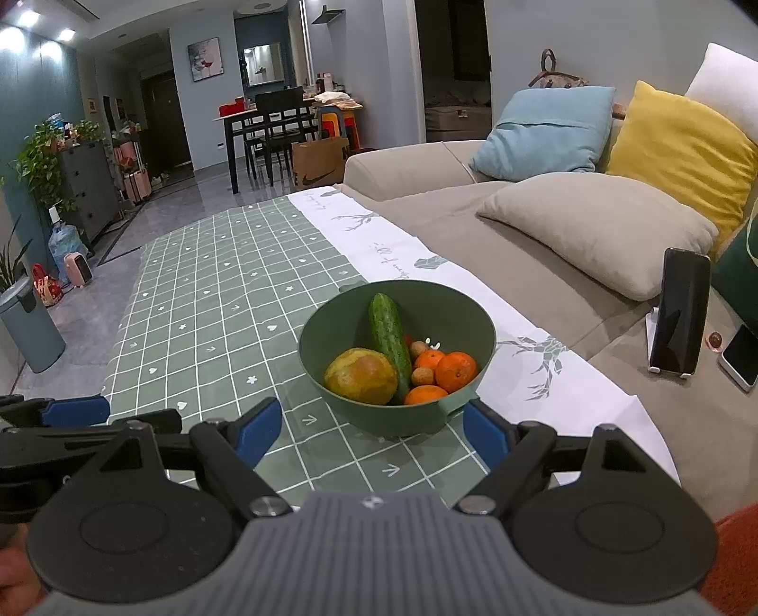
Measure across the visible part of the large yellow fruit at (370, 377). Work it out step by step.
Physical size ≈ 6.4 cm
Endpoints: (329, 365), (397, 385)
Apparent size = √((397 − 329)² + (385 − 365)²) = 71 px
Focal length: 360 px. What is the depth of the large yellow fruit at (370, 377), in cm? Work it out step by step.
Distance from the camera = focal length × physical size / apparent size = 360 × 6.4 / 71 = 32.5 cm
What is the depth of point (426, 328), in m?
0.436
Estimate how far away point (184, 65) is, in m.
3.413
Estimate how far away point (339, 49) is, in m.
2.677
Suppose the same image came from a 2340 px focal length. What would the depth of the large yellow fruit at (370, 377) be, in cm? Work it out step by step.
Distance from the camera = focal length × physical size / apparent size = 2340 × 6.4 / 71 = 210.9 cm
